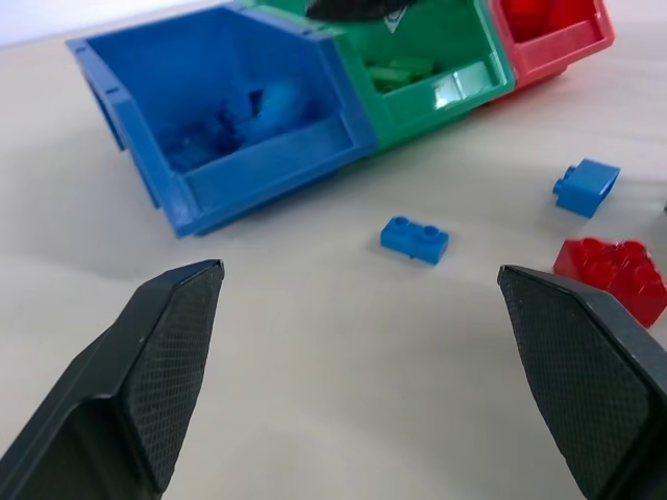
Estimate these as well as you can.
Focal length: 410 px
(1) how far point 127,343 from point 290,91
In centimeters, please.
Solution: 23.9
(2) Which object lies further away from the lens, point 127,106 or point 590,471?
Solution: point 127,106
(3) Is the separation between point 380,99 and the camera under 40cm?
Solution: yes
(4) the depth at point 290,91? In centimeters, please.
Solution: 27.0
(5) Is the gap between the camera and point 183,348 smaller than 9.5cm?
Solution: yes
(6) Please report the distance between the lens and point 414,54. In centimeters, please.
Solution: 33.4
